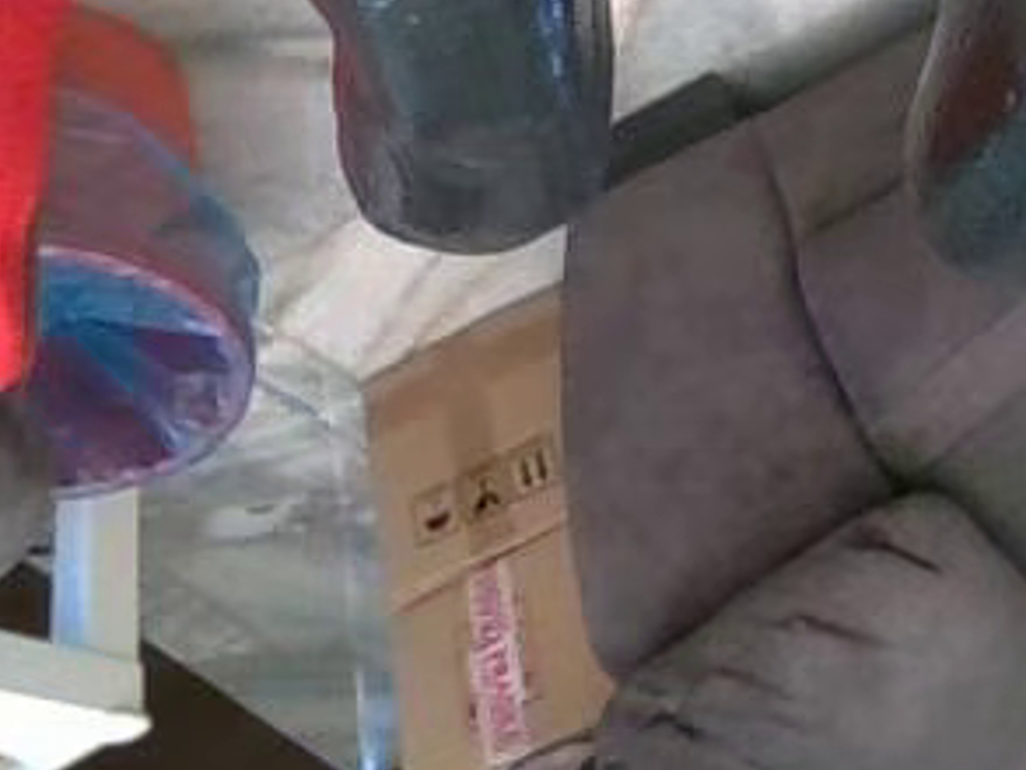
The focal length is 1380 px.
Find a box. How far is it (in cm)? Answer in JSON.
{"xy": [502, 680], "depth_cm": 113.8}
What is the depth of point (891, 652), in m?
0.810
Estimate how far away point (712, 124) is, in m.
1.106
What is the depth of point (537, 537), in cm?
117.9
